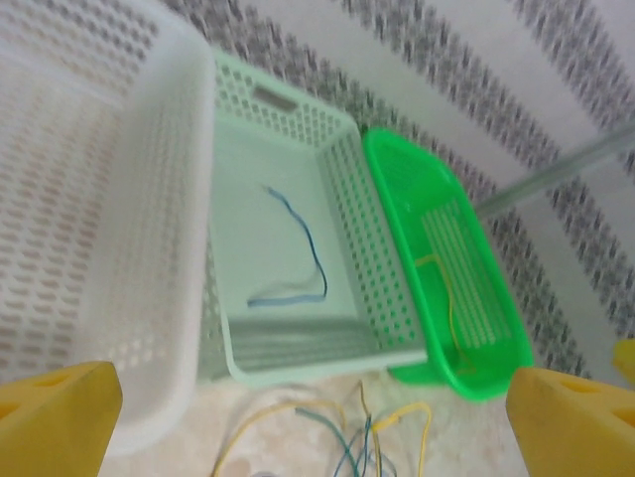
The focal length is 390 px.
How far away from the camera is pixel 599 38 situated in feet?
1.80

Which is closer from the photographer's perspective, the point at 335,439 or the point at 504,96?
the point at 335,439

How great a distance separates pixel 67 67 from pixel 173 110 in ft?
0.35

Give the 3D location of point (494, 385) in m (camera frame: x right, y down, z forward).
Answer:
(0.218, 0.170, 0.460)

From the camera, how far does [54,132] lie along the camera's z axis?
327mm

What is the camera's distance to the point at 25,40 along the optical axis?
0.33 metres

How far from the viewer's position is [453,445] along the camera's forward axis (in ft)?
1.68

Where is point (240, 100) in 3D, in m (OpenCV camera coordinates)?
(-0.083, -0.167, 0.462)

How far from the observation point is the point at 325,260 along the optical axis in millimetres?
496

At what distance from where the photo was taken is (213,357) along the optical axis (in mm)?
276

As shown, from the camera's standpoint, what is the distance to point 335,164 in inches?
21.85

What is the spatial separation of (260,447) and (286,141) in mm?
377

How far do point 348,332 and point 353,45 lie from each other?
1.209 ft

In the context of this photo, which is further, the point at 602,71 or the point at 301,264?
the point at 602,71

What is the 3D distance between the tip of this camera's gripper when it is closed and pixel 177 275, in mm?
171

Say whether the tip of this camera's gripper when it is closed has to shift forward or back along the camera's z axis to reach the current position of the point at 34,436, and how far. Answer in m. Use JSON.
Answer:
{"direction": "back", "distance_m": 0.026}

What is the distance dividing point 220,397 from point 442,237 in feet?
1.59

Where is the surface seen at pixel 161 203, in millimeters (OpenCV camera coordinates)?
(-111, -29, 290)

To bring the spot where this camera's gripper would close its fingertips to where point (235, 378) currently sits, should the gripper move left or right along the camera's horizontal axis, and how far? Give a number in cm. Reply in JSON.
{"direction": "left", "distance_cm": 5.0}

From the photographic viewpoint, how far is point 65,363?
0.860 ft

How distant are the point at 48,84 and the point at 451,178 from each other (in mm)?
588

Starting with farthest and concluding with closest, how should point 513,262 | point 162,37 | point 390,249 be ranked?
1. point 513,262
2. point 390,249
3. point 162,37

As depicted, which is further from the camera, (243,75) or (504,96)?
(504,96)

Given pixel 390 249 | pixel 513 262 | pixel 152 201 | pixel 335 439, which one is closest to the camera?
pixel 152 201

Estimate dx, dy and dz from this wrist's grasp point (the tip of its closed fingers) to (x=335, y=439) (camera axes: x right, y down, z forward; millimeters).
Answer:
(24, 164, 296)

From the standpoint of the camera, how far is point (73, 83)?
356 mm

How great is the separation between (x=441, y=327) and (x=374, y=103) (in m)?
0.36
